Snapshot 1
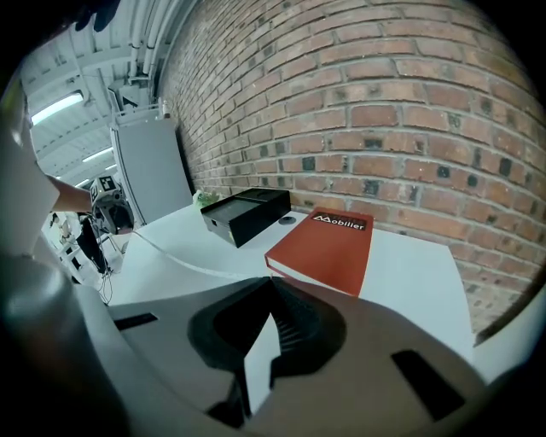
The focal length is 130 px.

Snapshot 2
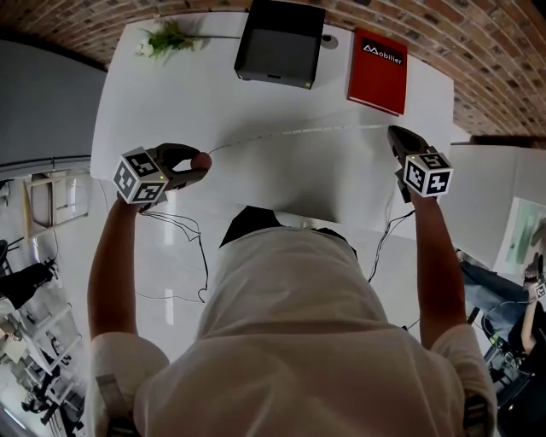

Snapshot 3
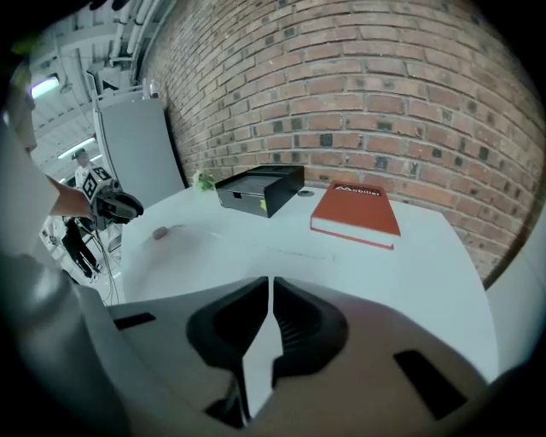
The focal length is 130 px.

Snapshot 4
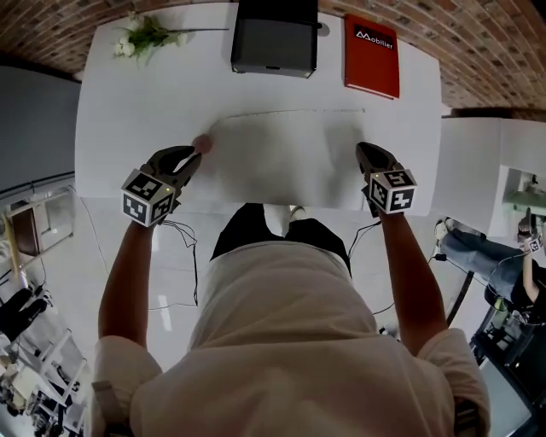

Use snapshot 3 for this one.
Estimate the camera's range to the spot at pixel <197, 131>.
0.679 meters
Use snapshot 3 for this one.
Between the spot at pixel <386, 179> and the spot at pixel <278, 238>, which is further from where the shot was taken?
the spot at pixel <386, 179>
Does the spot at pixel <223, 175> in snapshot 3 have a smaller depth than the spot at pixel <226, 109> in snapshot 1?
no
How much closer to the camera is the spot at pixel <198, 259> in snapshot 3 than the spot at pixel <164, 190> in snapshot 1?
0.694 meters
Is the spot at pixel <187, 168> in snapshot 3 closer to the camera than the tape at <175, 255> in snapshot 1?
no
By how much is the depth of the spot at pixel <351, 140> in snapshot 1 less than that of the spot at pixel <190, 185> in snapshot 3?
0.852 meters
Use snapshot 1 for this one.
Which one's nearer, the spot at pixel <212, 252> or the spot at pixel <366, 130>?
the spot at pixel <366, 130>
